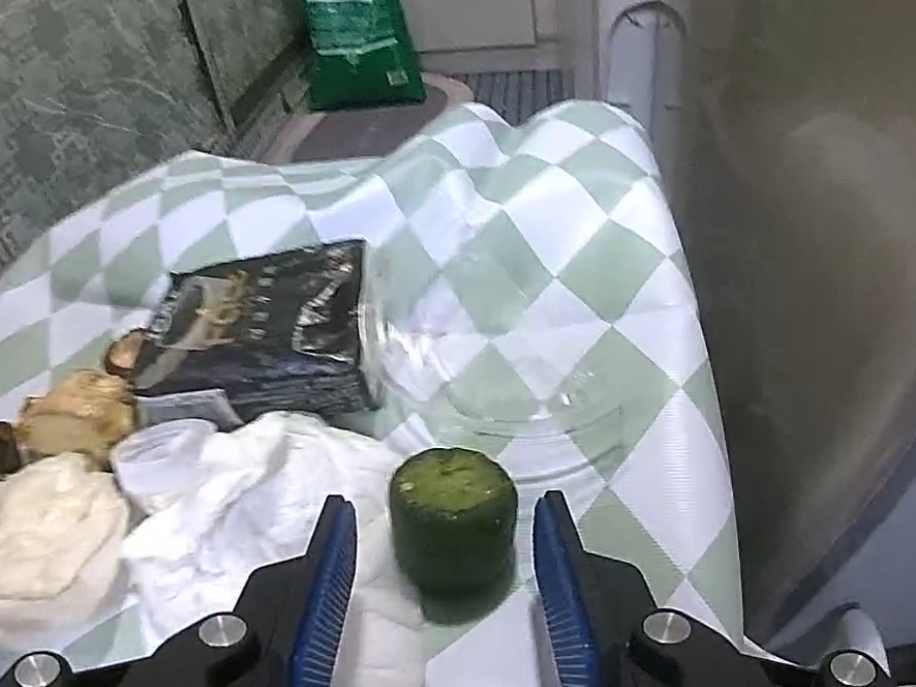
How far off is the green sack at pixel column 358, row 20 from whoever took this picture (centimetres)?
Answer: 122.5 centimetres.
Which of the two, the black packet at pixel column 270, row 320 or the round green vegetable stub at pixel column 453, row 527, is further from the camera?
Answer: The black packet.
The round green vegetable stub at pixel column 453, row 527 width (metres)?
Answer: 0.026 metres.
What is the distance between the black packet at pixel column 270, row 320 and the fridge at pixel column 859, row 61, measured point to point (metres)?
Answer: 0.193 metres.
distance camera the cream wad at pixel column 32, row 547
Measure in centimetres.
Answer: 13.5 centimetres.
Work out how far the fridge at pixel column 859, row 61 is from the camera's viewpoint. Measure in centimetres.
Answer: 14.8 centimetres.
